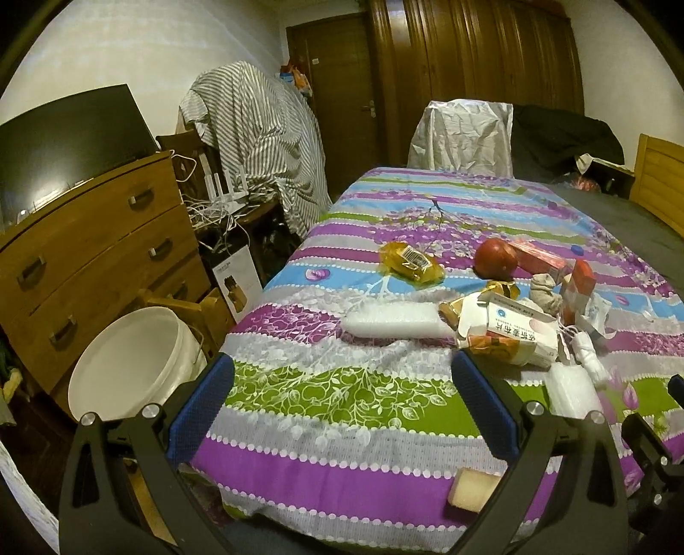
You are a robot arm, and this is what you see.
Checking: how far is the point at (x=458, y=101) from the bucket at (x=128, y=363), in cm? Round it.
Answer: 215 cm
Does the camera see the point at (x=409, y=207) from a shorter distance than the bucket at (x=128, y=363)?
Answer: No
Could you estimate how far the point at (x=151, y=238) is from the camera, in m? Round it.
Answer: 0.69 m
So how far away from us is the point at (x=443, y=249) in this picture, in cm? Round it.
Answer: 49 cm
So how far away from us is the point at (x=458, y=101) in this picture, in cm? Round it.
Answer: 140 cm
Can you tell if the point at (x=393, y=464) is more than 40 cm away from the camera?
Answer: No
